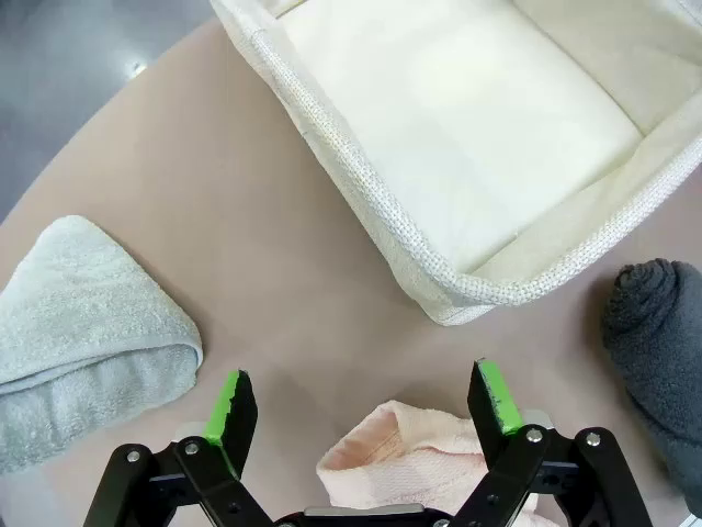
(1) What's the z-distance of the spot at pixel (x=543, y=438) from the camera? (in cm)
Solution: 9.1 cm.
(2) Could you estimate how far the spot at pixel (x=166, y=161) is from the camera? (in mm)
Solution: 279 mm.
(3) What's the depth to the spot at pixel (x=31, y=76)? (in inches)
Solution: 59.9 in.
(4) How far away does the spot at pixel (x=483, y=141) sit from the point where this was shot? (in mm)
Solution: 239 mm.
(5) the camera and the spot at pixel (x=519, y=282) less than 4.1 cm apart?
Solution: No.
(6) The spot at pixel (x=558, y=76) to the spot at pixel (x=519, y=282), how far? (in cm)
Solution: 22.3 cm.
